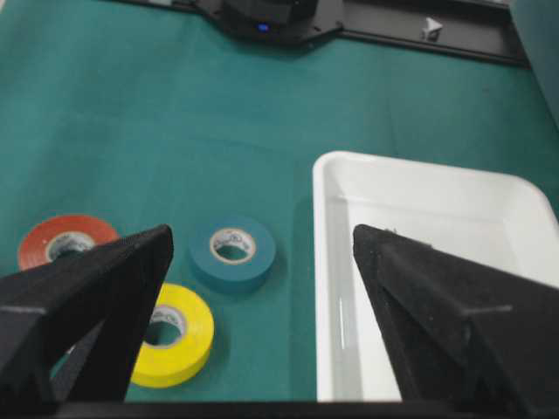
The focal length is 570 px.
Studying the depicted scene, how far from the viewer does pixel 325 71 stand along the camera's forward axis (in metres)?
0.687

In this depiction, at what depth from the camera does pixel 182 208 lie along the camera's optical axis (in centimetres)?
49.5

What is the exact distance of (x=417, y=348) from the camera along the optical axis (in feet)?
0.402

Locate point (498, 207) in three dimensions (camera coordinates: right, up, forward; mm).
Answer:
(213, 10, 545)

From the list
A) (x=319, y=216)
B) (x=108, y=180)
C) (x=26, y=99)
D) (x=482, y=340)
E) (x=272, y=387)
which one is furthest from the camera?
(x=26, y=99)

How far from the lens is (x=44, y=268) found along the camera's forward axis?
0.110m

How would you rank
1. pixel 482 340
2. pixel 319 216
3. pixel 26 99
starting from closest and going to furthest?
pixel 482 340 → pixel 319 216 → pixel 26 99

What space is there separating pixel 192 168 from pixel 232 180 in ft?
0.129

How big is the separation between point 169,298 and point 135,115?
0.775ft

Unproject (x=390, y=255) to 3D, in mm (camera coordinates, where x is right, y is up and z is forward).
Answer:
(25, -8, 122)

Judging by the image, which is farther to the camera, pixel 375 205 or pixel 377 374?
pixel 375 205

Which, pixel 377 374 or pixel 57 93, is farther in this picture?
pixel 57 93

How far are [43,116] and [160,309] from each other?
25.8 centimetres

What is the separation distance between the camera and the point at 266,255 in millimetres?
452

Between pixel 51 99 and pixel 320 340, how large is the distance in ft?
1.227

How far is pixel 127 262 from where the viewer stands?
121mm

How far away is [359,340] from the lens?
16.83 inches

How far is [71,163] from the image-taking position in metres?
0.510

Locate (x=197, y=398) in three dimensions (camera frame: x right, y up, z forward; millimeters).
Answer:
(-53, -121, 380)

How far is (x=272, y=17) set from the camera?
70.3cm

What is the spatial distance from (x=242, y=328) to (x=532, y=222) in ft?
0.941

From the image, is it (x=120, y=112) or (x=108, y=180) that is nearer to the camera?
(x=108, y=180)

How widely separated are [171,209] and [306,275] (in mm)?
130
